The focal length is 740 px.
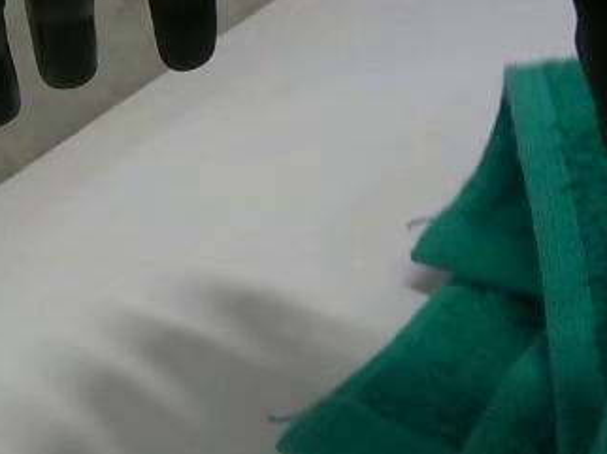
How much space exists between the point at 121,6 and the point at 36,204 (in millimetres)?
240

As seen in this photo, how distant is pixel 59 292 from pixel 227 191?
86 millimetres

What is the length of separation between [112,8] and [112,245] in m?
0.35

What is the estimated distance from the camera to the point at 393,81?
14.39 inches

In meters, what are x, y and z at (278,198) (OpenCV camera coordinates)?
(-0.011, -0.011, 0.298)

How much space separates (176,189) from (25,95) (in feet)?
0.93

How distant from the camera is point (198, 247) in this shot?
0.951 ft

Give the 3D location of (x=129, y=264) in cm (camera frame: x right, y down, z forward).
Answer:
(-7.3, 1.5, 30.3)

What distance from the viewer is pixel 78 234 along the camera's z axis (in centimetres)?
36.3

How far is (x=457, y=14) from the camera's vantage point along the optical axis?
16.60 inches

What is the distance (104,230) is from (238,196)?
0.08m

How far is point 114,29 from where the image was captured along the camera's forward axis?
62.2 centimetres

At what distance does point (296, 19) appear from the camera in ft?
1.93

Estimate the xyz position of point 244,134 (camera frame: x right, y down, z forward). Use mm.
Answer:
(-31, -47, 387)

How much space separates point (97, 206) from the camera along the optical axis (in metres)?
0.39

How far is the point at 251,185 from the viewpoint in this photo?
0.32 meters

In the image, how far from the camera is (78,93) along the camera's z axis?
23.84 inches
